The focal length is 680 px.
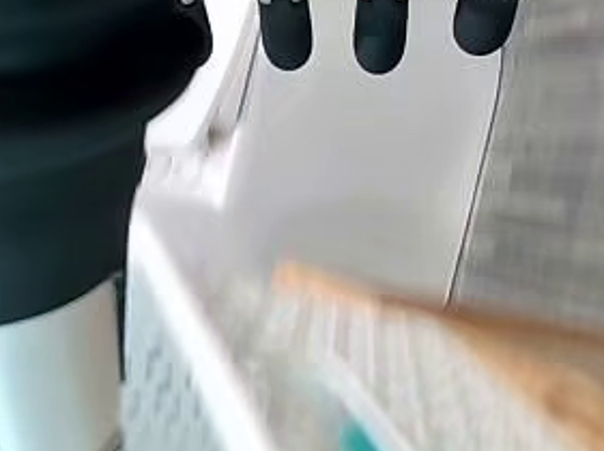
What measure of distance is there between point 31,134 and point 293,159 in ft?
2.141

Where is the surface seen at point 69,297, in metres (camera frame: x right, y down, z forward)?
(-0.026, 0.008, 0.076)

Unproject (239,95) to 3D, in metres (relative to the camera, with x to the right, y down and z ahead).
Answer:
(-0.062, -0.130, 0.676)

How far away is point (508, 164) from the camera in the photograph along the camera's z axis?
844 mm

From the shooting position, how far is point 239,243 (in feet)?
2.261

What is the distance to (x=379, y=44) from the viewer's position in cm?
18.0

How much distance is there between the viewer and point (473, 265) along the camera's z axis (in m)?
0.855

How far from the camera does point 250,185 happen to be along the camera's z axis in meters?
0.688

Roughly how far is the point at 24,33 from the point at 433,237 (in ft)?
2.604

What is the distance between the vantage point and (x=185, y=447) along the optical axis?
0.315 m

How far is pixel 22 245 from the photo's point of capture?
6.7cm

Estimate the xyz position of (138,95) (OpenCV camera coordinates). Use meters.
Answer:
(-0.016, -0.013, 0.068)

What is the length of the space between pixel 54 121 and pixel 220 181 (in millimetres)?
619

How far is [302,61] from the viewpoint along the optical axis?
0.181 metres

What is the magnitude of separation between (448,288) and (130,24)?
821mm

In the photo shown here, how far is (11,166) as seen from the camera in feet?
0.200
